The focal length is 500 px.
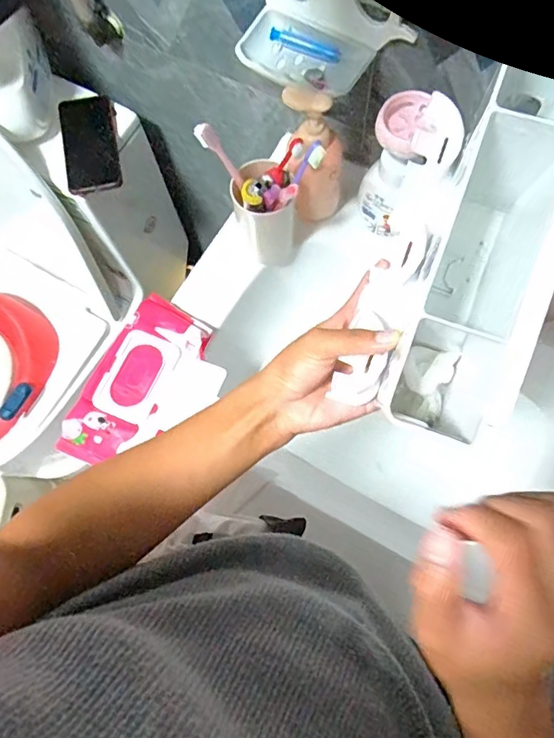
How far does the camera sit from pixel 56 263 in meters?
1.041

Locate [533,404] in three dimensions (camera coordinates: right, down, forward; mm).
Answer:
(308, 42, 597)

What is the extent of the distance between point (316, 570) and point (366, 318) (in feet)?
0.614

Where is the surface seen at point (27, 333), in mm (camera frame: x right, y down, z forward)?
(-480, -67, 958)

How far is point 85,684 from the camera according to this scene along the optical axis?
0.192 metres

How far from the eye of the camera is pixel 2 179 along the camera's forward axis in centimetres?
89.1

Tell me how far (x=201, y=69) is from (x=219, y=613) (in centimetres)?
64.3

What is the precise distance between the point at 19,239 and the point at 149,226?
31.9 cm

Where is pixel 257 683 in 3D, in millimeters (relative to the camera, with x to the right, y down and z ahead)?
(-10, 163, 258)

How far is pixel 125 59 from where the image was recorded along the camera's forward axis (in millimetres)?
699

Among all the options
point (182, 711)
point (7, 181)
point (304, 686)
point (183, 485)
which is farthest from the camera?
point (7, 181)

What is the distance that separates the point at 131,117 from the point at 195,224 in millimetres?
248

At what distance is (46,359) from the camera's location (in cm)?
95.6

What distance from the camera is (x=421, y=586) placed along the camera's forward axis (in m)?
0.226

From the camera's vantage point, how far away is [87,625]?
0.740ft

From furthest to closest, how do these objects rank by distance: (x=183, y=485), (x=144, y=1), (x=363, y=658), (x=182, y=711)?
(x=144, y=1), (x=183, y=485), (x=363, y=658), (x=182, y=711)

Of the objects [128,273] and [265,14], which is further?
[128,273]

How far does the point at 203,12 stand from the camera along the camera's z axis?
0.566m

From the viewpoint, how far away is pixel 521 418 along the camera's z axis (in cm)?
60.1

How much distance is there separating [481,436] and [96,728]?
0.548m

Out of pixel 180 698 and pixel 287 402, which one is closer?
pixel 180 698

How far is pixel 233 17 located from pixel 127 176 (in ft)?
1.084
